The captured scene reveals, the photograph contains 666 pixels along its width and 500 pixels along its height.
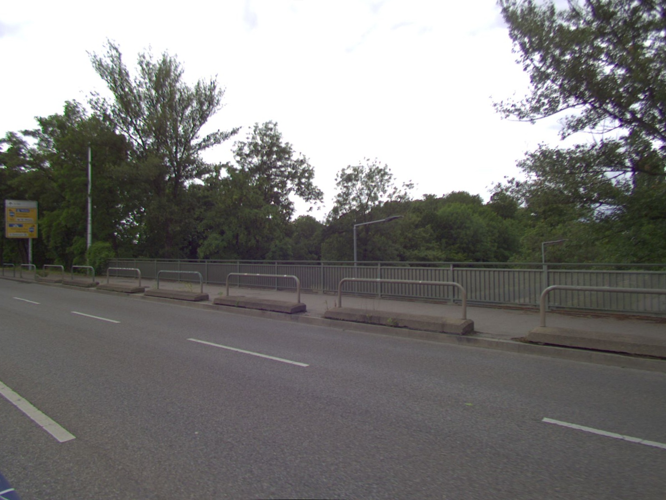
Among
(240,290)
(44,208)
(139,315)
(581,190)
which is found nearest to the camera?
(139,315)

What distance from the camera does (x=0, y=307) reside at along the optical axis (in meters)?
12.9

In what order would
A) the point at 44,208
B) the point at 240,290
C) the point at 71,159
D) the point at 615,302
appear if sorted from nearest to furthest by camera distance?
the point at 615,302, the point at 240,290, the point at 71,159, the point at 44,208

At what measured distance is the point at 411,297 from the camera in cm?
1354

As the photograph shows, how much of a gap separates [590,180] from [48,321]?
1711cm

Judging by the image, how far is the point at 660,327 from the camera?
869 centimetres

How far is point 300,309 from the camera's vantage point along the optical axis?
10.8 metres

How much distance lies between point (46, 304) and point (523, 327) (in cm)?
1513

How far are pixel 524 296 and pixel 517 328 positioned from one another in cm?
340

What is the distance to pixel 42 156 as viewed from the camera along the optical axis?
128 ft

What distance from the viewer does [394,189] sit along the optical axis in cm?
4031

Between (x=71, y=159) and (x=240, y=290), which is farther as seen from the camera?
(x=71, y=159)

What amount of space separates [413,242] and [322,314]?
4556cm

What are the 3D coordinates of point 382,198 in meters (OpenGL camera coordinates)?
(4.51, 4.56, -38.44)

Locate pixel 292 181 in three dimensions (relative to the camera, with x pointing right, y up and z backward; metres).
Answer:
(-3.45, 5.63, -35.12)

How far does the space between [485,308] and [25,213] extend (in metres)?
39.4

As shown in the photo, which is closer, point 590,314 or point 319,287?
point 590,314

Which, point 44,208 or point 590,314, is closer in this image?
point 590,314

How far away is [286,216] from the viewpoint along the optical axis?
107ft

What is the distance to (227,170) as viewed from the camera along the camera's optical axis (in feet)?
98.3

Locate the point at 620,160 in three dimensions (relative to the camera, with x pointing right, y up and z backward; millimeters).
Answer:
(7735, 2346, -11838)

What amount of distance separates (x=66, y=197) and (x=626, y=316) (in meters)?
34.7

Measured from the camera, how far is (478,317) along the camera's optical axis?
10.2 meters
